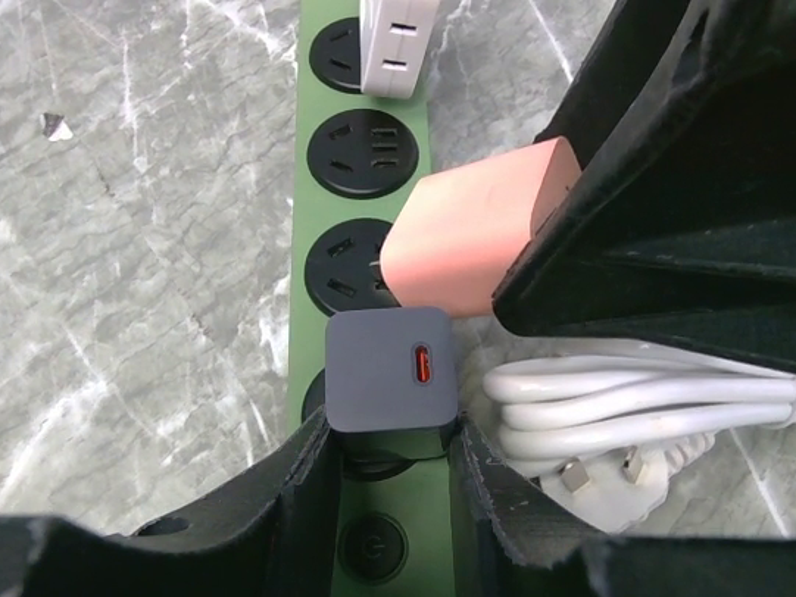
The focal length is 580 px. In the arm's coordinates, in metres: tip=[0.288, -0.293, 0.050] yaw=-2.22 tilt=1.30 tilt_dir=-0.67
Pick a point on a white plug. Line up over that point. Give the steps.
White plug: at (396, 25)
Where the gripper would land: (398, 425)
Offset right in the image: about -0.005 m
Offset up in the image: about 0.121 m
Image right, in the arm's axes = (cos(yaw), sin(yaw)) = (cos(-2.22), sin(-2.22)) = (-0.605, -0.797)
Image up, in the arm's axes = (-sin(yaw), cos(yaw)) = (0.797, -0.605)
Move = offset right * image right + offset up * image up = -0.005 * (-0.605, -0.797) + 0.121 * (0.797, -0.605) = (0.099, -0.069) m
New position = tip + move = (0.288, -0.293) + (0.099, -0.069) = (0.387, -0.362) m
Distance to move = sqrt(0.099^2 + (-0.069)^2) = 0.121 m
Already lined up (within 0.02 m)? 0.121 >= 0.02, so no
